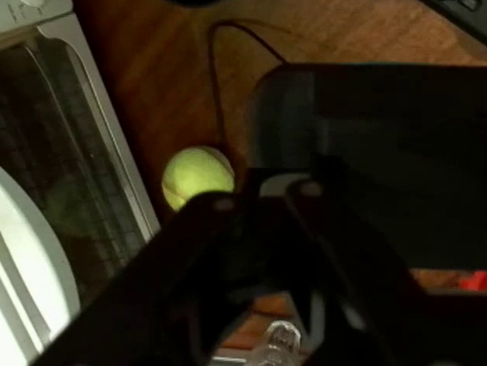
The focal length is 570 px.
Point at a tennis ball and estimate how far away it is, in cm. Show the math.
Location: (199, 174)
Edge pixels: (162, 185), (229, 163)
Apparent size = √((229 − 162)² + (185 − 163)²) = 71 px
Actual size ≈ 6.0 cm
Distance from the camera = focal length × actual size / apparent size = 570 × 6.0 / 71 = 48.2 cm
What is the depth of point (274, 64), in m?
0.48
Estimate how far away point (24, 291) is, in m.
0.37
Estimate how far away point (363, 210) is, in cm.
15.2
